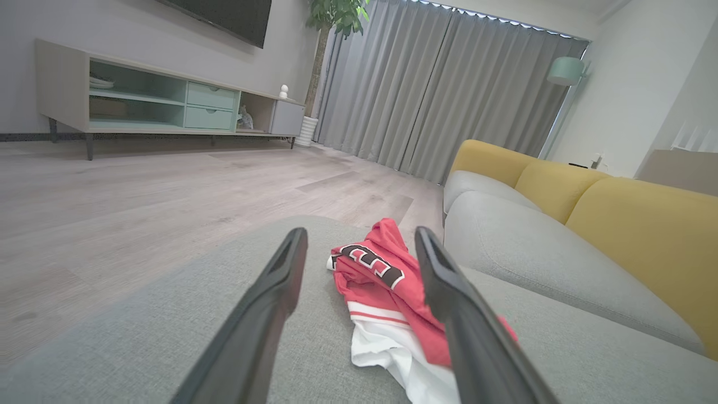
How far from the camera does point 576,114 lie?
2.615 metres

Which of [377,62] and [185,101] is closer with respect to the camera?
[185,101]

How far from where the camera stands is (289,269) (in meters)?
0.080

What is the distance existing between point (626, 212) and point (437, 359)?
4.422 feet

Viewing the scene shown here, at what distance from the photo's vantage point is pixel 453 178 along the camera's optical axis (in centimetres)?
247.9

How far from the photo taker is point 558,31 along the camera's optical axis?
2.894 m

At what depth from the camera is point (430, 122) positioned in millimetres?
3532

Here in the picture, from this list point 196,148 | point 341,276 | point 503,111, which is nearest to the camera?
point 341,276

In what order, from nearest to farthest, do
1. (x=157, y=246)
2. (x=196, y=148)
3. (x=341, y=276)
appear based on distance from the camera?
1. (x=341, y=276)
2. (x=157, y=246)
3. (x=196, y=148)

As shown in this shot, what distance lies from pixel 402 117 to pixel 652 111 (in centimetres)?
247.4

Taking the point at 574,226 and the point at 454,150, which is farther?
the point at 454,150

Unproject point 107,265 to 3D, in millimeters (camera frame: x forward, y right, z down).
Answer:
(754, -719, 143)

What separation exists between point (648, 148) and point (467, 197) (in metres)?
1.132

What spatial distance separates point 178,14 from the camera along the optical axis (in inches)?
67.39

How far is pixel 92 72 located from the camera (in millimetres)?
1365

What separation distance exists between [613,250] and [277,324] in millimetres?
1446

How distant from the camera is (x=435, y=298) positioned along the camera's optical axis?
0.085 m

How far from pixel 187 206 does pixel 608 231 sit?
1.831 metres

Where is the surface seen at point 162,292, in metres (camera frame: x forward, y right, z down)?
(0.267, -0.196, 0.077)

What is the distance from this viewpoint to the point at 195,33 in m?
1.869

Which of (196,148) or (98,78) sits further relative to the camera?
(196,148)

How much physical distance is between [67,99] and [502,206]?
209.5 centimetres

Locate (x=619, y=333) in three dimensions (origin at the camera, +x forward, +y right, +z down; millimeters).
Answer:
(402, 401, 182)
